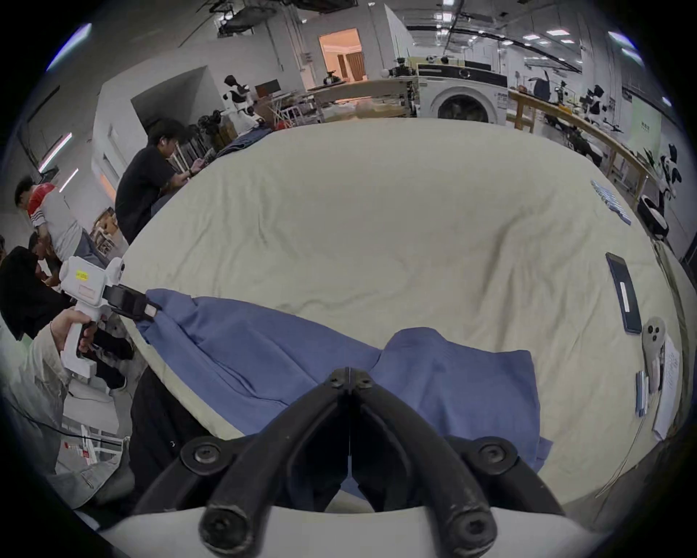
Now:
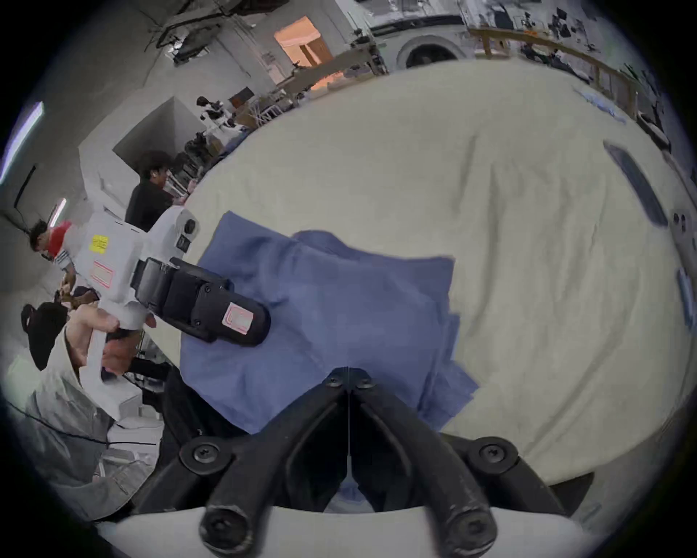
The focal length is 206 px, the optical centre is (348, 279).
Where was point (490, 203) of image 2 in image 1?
[501, 307]
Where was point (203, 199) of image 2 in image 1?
[205, 190]
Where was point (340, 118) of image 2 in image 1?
[370, 156]
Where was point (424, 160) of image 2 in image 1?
[452, 244]
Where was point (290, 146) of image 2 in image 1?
[313, 169]
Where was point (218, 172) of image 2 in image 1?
[227, 163]
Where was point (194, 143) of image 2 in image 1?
[208, 119]
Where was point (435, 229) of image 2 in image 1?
[452, 323]
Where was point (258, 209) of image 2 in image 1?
[271, 233]
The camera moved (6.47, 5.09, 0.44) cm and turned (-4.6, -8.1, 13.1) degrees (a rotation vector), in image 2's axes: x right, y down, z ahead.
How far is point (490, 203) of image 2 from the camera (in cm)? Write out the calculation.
Match in image 1: (501, 307)
Lens distortion: too large to triangulate
Estimated depth ≈ 16.8 cm
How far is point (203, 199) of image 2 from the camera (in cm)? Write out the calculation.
Match in image 1: (205, 190)
Lens distortion: too large to triangulate
Estimated depth ≈ 62.3 cm
